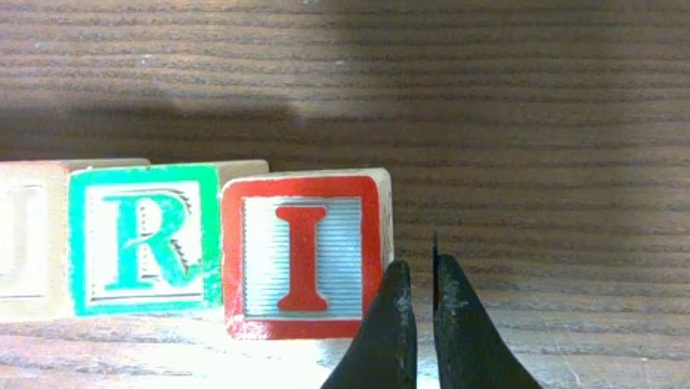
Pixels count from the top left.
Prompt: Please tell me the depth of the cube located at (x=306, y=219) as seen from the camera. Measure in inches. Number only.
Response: 3.5

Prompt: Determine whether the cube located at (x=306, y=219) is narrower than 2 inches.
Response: Yes.

